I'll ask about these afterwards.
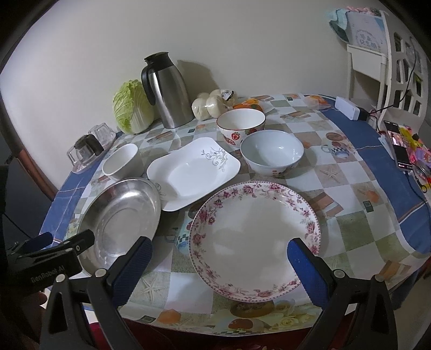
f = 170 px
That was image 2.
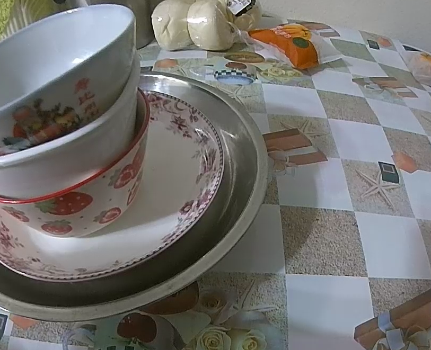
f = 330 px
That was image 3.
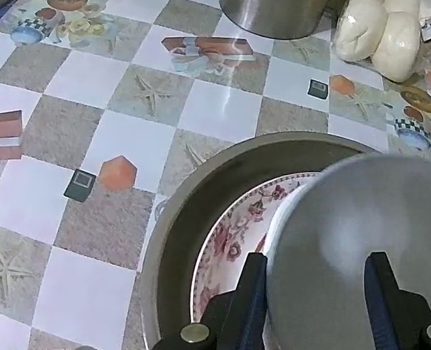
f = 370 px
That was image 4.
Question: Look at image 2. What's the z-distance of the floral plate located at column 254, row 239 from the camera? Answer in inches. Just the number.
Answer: 9.1

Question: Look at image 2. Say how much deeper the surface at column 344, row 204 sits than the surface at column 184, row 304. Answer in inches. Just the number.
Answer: 1.7

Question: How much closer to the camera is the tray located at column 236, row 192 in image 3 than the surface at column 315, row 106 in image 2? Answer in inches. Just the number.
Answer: 9.2

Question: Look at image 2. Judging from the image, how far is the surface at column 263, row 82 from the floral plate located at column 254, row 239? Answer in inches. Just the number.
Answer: 23.5

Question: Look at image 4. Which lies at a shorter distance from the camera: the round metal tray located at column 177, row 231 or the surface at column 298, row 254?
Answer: surface at column 298, row 254

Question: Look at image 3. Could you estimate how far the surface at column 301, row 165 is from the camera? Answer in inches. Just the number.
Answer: 11.7

